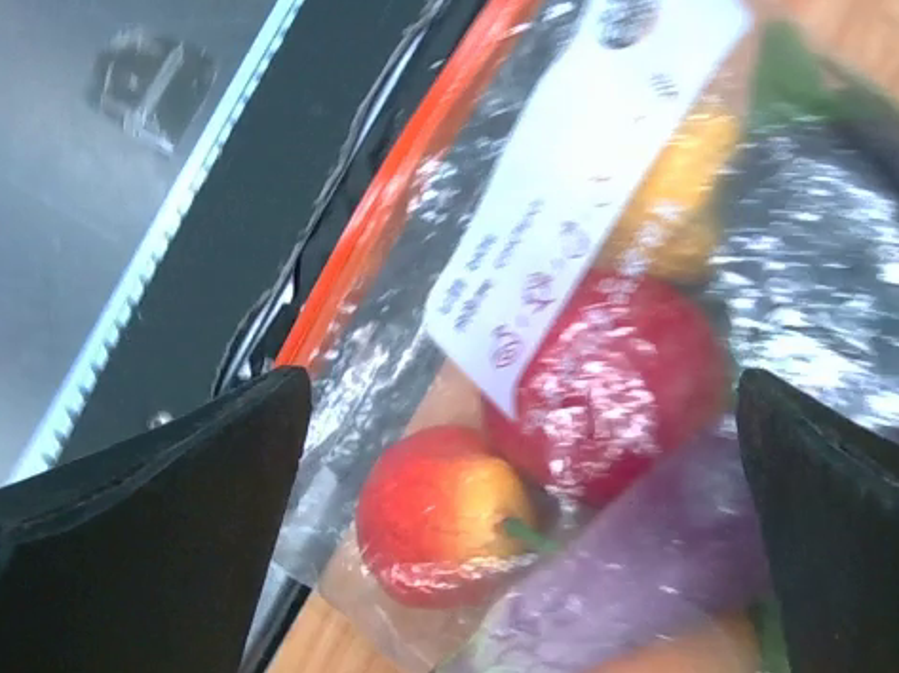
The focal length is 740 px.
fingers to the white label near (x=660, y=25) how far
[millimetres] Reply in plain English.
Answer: Estimated at 124 millimetres.
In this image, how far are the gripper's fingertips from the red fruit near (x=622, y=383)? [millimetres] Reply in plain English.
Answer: Looks like 52 millimetres.
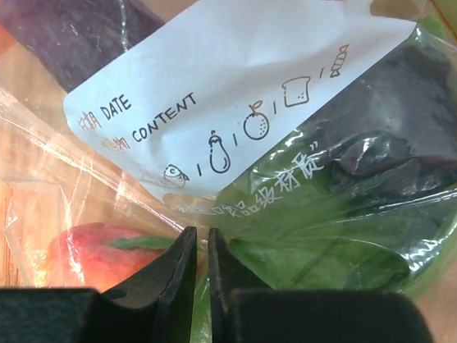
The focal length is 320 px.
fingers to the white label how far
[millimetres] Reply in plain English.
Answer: Estimated at 63 millimetres.
